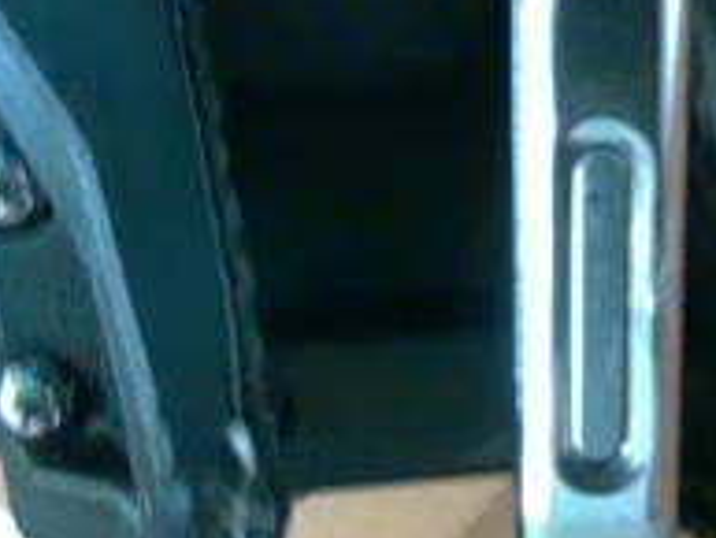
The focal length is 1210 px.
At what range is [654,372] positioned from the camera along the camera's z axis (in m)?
0.063

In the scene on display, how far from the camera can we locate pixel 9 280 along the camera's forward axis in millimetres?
129

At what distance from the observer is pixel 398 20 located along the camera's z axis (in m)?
0.132

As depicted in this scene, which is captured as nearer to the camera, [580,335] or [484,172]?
[580,335]

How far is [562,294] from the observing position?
0.063 meters

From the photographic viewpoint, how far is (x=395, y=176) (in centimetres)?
13.7

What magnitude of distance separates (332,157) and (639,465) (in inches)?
3.07

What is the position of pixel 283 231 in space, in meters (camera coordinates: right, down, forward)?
(-0.007, -0.004, 0.138)

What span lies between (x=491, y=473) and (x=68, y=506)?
5.2 centimetres

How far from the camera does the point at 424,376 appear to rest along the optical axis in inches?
5.63

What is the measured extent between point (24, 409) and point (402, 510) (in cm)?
72.6

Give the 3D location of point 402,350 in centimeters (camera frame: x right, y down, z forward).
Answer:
(0.6, 1.0, 14.2)

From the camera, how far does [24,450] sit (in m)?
0.129

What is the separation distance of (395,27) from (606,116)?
73 millimetres

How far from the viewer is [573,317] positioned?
63 millimetres

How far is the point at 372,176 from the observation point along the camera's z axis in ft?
0.449

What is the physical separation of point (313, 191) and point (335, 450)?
0.031 meters

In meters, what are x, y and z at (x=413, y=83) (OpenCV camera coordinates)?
(0.007, -0.020, 0.134)
